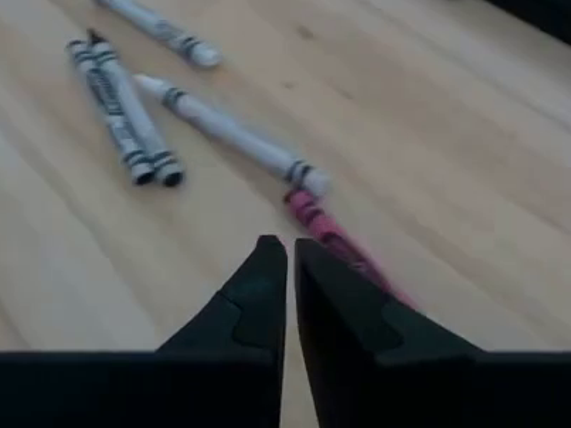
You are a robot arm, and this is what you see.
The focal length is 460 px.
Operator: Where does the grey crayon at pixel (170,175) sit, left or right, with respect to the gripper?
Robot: left
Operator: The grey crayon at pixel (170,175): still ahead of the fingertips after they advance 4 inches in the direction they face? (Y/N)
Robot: N
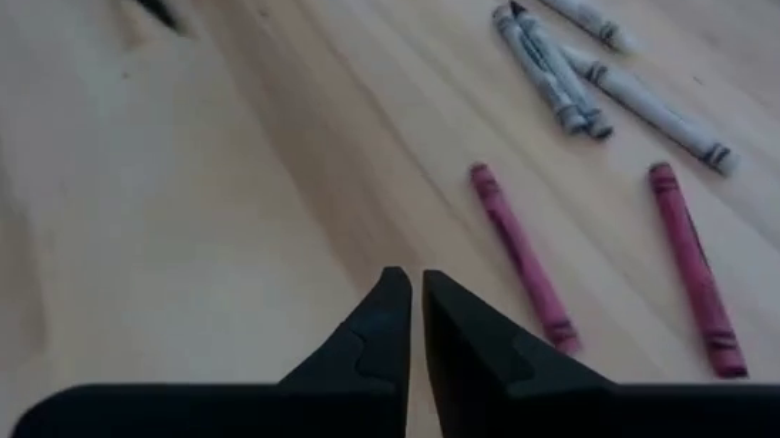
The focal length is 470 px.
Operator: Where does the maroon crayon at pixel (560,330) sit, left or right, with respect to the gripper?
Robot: right
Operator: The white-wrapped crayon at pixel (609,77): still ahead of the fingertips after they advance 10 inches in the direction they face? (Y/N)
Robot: N
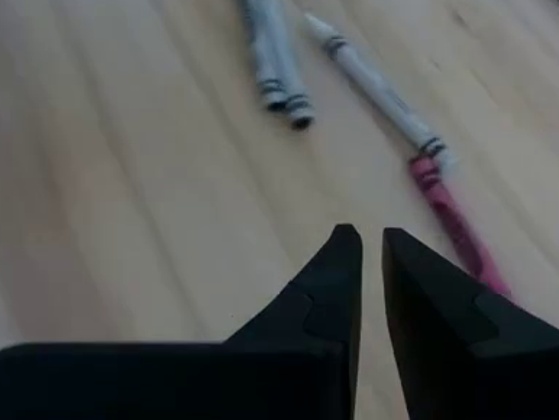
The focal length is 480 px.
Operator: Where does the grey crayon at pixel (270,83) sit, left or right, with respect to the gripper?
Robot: left
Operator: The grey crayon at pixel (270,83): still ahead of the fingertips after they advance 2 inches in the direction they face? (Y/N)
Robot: Y
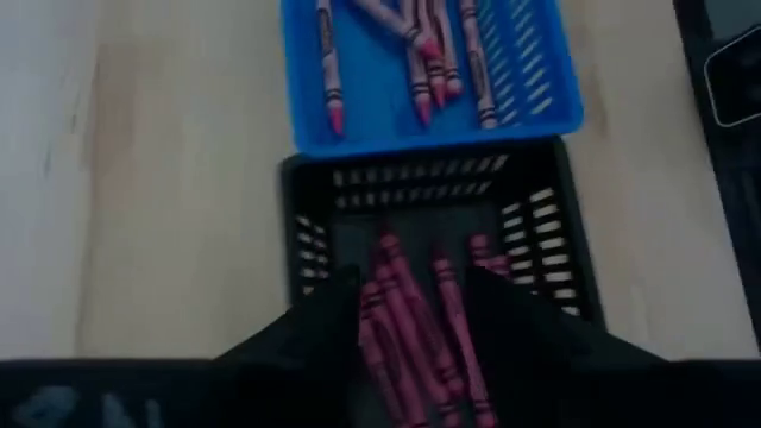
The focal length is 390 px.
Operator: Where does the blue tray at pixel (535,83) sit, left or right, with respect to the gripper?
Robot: right
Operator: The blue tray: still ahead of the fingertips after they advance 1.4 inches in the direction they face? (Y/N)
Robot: Y
